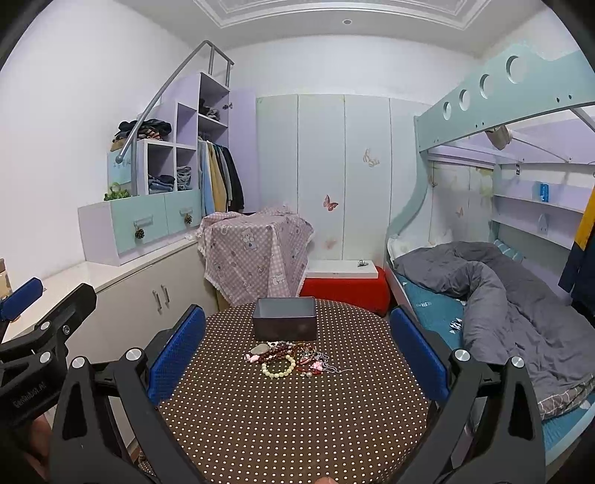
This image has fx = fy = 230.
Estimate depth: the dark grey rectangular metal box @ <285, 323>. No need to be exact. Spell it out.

Forty-seven centimetres

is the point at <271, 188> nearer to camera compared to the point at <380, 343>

No

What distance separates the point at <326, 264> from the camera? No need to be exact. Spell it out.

One hundred eighty-eight centimetres

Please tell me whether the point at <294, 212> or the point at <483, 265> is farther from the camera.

The point at <294, 212>

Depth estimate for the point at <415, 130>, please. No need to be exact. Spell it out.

One hundred fifty-eight centimetres

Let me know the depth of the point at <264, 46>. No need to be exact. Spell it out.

One hundred fifty-eight centimetres

